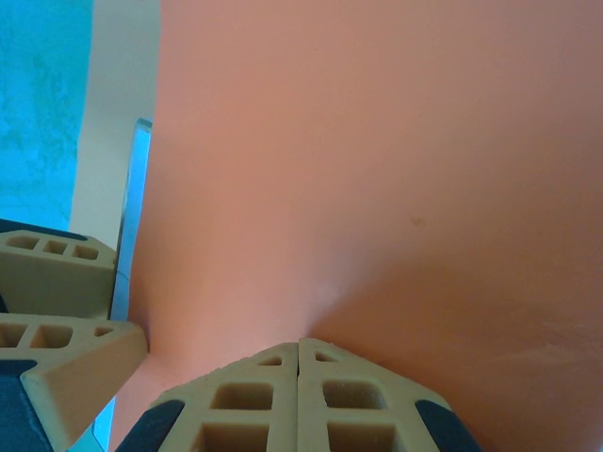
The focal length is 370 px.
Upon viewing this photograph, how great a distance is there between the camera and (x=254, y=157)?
9.9cm

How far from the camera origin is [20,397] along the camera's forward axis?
103 millimetres

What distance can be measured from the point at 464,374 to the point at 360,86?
6.1 centimetres

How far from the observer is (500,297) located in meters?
0.065

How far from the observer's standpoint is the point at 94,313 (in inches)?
6.51

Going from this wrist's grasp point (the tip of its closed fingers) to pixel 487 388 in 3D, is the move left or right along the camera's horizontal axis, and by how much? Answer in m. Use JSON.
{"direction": "right", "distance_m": 0.034}

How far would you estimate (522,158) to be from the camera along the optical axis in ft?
0.202

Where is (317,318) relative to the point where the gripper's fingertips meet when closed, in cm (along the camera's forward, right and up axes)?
(-0.4, 0.4, 1.1)

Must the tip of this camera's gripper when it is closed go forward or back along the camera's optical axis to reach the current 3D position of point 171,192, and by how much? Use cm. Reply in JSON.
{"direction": "forward", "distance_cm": 2.9}

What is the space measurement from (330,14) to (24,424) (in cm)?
13.7

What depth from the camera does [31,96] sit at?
0.384 meters

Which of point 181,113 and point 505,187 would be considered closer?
point 505,187

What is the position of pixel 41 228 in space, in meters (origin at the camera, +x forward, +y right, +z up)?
(0.167, -0.117, -0.002)

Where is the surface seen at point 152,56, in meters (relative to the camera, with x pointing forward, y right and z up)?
(0.247, -0.099, 0.112)

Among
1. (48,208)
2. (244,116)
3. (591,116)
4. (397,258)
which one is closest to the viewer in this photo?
(591,116)

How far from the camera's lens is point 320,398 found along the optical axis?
0.214 feet

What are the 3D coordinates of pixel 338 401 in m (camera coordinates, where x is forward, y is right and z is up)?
(0.074, 0.008, -0.036)

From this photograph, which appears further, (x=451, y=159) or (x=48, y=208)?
(x=48, y=208)

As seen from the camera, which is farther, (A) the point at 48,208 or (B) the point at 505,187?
(A) the point at 48,208

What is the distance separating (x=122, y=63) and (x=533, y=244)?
295mm

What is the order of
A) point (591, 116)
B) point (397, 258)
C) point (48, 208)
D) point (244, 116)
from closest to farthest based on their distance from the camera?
point (591, 116)
point (397, 258)
point (244, 116)
point (48, 208)

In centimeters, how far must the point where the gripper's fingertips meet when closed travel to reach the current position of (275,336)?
0.9

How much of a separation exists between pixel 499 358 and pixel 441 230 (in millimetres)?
25

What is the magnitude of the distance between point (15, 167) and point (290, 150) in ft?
1.551

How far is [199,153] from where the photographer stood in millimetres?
113

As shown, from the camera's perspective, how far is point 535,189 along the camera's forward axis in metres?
0.061

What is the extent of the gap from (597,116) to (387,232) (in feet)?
0.128
